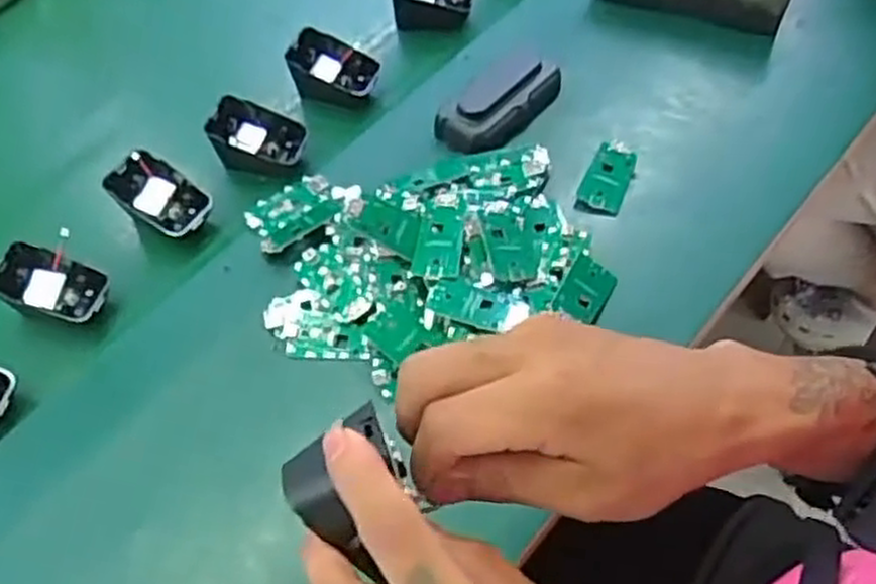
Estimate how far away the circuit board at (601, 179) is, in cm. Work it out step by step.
Endpoints: (622, 144), (590, 214)
Physical size: about 5.6 cm
Size in the image = sqrt((622 - 590)^2 + (214 - 144)^2) = 77 px
Focal length: about 790 px
Distance = focal length * physical size / size in the image = 790 * 5.6 / 77 = 57.5 cm
